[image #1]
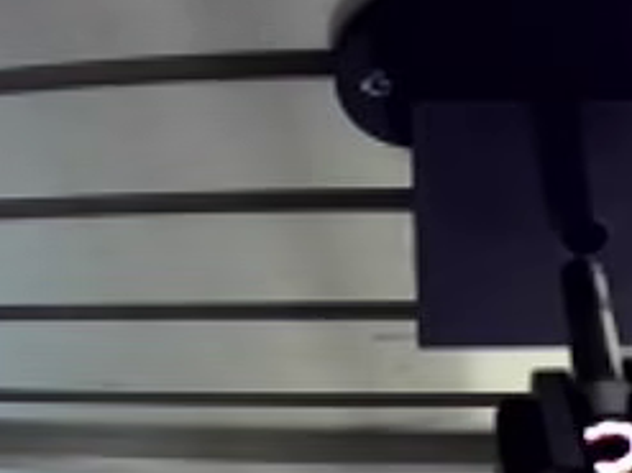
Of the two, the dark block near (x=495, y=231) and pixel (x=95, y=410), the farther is pixel (x=95, y=410).
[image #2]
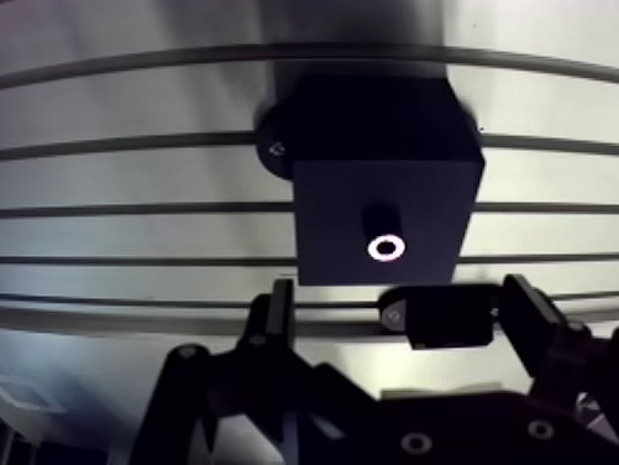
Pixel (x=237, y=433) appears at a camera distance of 52.7 centimetres.
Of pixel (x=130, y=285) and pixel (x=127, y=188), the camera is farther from pixel (x=130, y=285).
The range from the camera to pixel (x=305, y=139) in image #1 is 28.5 centimetres.
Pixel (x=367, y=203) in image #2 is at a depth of 18.7 centimetres.
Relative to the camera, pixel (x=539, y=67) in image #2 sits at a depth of 21.4 centimetres.
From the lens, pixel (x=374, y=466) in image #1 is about 38.0 centimetres away.
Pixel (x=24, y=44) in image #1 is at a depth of 26.8 centimetres.
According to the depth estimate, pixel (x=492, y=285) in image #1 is 21.9 centimetres from the camera.
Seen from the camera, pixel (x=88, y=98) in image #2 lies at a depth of 22.6 centimetres.
